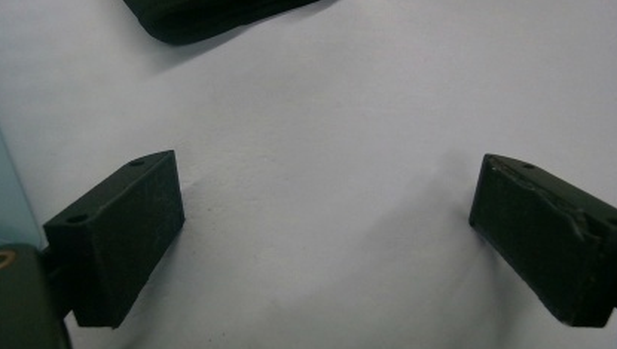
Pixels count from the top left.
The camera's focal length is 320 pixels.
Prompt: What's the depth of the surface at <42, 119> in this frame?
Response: Depth: 11.2 centimeters.

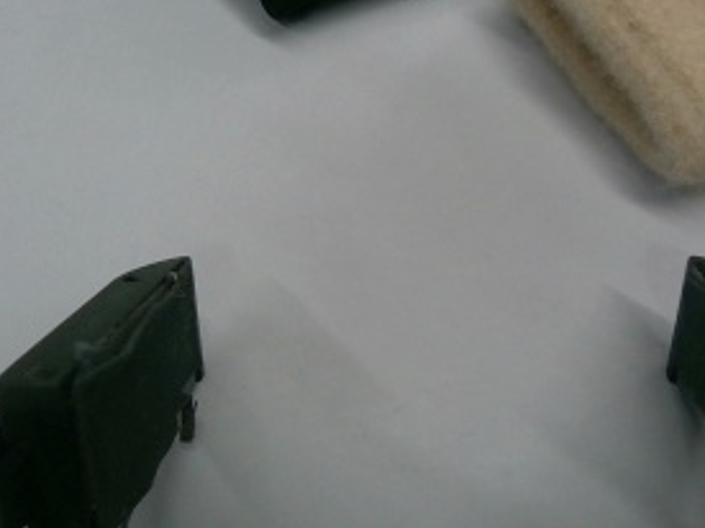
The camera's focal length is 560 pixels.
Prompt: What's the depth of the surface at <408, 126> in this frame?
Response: Depth: 12.5 centimeters.

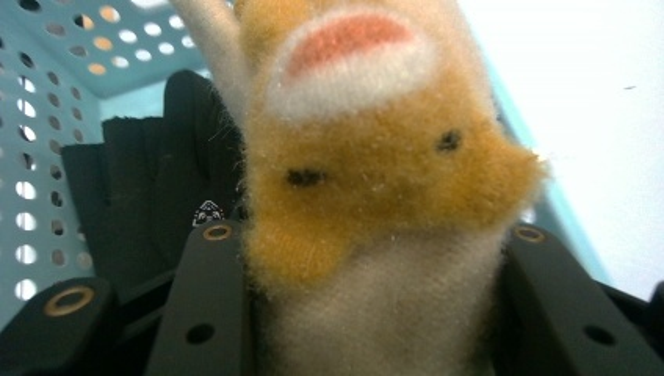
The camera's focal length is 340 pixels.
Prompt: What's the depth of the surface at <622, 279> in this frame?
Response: Depth: 17.7 centimeters.

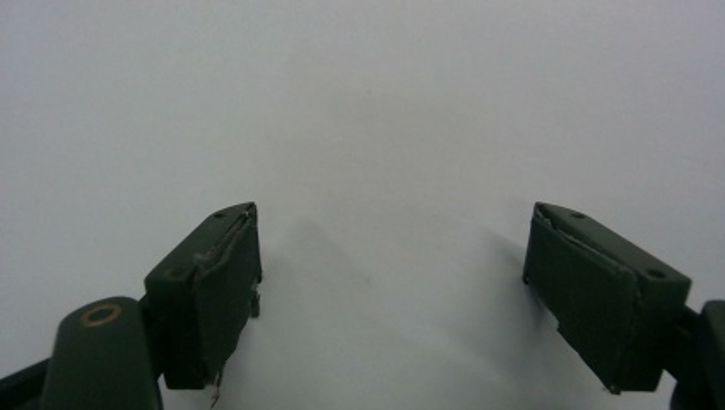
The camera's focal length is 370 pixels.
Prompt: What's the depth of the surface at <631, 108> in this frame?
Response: Depth: 14.0 centimeters.

